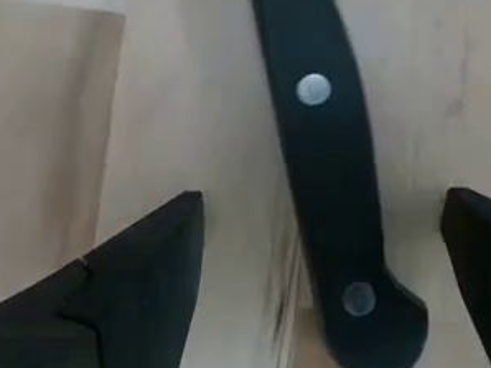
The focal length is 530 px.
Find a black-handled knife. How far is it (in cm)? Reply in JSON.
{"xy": [374, 314], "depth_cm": 9.6}
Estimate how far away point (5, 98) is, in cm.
10.3
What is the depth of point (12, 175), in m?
0.103
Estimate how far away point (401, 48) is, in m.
0.105
